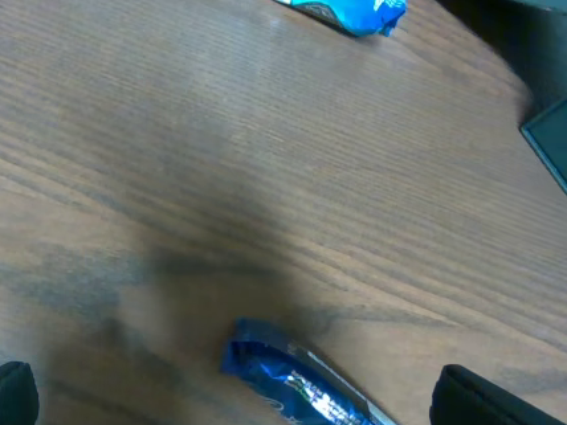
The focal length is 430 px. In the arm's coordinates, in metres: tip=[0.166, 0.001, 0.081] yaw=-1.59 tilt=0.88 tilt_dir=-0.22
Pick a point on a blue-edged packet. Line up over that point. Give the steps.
Blue-edged packet: at (335, 419)
Where the gripper would land: (173, 399)
Gap right in the image ≈ 0.063 m
Gap up in the image ≈ -0.007 m
Image right, in the arm's axes = (cos(yaw), sin(yaw)) = (cos(-1.59), sin(-1.59)) = (-0.019, -1.000)
Image up, in the arm's axes = (-sin(yaw), cos(yaw)) = (1.000, -0.019)
Move = gap right · image right + gap up · image up = 0.063 · (-0.019, -1.000) + (-0.007) · (1.000, -0.019) = (-0.008, -0.063) m
Goal = tip + move = (0.166, 0.001) + (-0.008, -0.063) = (0.158, -0.062) m
Distance to move = √((-0.008)² + (-0.063)²) = 0.064 m
Lined up to begin with (within 0.02 m)? 0.064 ≥ 0.02, so no
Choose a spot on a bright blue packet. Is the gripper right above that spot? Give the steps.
Bright blue packet: at (364, 13)
Where the gripper would land: (173, 399)
Gap right in the image ≈ 0.105 m
Gap up in the image ≈ 0.230 m
Image right, in the arm's axes = (cos(yaw), sin(yaw)) = (cos(-1.59), sin(-1.59)) = (-0.019, -1.000)
Image up, in the arm's axes = (-sin(yaw), cos(yaw)) = (1.000, -0.019)
Move = gap right · image right + gap up · image up = 0.105 · (-0.019, -1.000) + 0.230 · (1.000, -0.019) = (0.228, -0.109) m
Goal = tip + move = (0.166, 0.001) + (0.228, -0.109) = (0.394, -0.108) m
Distance to move = √(0.228² + (-0.109)²) = 0.253 m
Lined up (within 0.02 m)? 0.253 ≥ 0.02, so no
